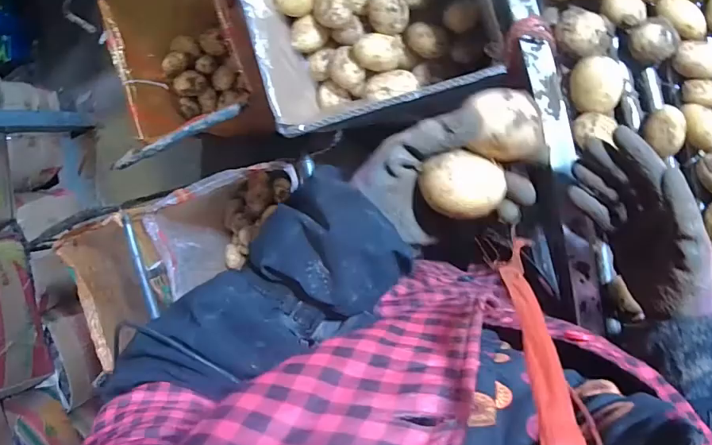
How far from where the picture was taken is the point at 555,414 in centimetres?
12.0

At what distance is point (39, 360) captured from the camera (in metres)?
1.121

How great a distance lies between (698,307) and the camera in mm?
291

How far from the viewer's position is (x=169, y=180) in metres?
1.455

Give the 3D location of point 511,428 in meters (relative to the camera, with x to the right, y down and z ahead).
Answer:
(0.066, 0.088, 0.189)

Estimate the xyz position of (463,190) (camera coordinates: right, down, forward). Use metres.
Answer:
(0.072, -0.022, 0.323)

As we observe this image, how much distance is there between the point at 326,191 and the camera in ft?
1.123

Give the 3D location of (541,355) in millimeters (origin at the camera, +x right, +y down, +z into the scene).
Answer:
(59, 42, 143)

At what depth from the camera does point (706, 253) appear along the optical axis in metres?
0.282

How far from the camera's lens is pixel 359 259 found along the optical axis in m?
0.336

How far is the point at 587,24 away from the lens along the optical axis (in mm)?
406

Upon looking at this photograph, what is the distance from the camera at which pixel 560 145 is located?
0.409 metres
